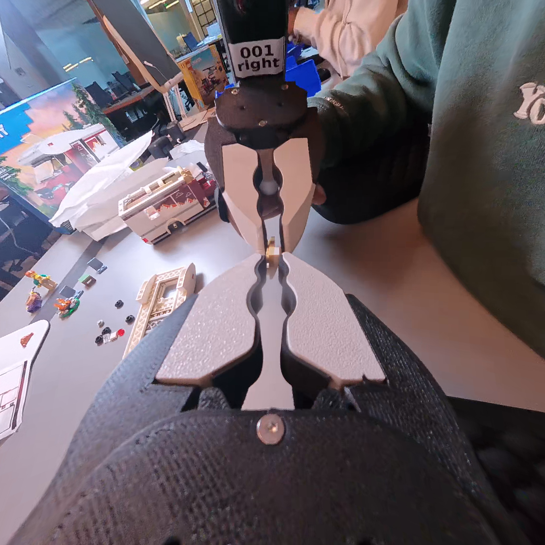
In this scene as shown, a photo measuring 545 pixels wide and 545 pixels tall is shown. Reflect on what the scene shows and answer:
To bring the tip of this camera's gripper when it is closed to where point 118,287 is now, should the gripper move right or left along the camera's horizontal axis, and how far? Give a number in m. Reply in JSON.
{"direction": "left", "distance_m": 0.234}

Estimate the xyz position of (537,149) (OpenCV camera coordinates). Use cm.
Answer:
(14.4, -6.7, 12.4)

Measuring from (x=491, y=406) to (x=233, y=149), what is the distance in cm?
23.3

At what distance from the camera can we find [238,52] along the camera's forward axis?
163mm

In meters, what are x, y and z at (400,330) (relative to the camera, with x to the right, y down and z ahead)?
(0.103, 0.047, 0.184)

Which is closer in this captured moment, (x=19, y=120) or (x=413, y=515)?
(x=413, y=515)

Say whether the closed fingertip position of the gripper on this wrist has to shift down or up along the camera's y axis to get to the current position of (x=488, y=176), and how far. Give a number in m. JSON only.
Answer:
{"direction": "up", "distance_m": 0.056}

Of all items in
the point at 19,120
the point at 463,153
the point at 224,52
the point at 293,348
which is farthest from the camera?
the point at 224,52

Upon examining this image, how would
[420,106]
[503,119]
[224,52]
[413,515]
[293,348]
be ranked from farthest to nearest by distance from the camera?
[224,52]
[420,106]
[503,119]
[293,348]
[413,515]

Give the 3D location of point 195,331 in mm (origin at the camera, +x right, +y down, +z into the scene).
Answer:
(-26, 20, 78)

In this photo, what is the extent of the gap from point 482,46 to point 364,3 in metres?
0.811

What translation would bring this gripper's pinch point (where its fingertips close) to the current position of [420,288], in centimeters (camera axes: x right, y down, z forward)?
(13.0, 2.3, 5.6)

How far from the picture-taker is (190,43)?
4884 mm

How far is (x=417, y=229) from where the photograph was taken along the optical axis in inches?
9.47

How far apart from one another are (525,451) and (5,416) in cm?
44.5

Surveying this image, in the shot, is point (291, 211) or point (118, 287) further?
point (118, 287)

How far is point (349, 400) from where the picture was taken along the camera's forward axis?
0.060 metres

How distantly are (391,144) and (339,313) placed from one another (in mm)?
327

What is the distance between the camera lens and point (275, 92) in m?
0.183

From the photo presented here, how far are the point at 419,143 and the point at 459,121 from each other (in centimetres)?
15.1

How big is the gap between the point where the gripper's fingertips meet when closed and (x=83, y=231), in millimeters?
577

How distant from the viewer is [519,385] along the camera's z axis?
0.142m

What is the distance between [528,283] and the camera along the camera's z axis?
14.9 centimetres

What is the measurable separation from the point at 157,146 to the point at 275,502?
927 millimetres

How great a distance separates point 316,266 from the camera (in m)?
0.253

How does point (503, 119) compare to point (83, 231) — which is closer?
point (503, 119)

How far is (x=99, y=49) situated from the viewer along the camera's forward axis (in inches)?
162.80
